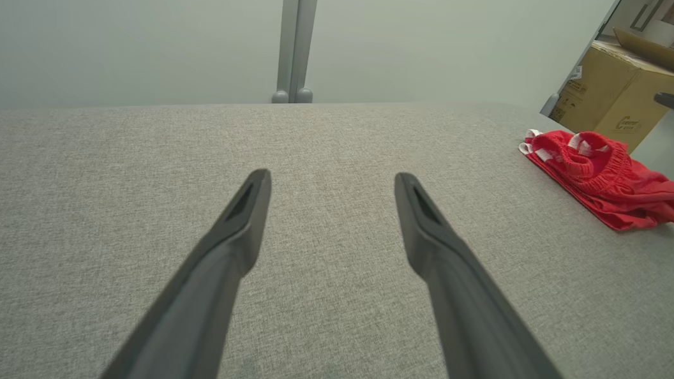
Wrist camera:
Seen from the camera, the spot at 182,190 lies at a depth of 248 millimeters.
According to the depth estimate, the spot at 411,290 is 235 millimeters from the camera.
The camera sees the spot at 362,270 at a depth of 237 millimeters.
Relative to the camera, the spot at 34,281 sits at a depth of 173 millimeters.
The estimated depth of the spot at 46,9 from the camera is 405 millimeters.
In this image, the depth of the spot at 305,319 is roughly 201 millimeters.
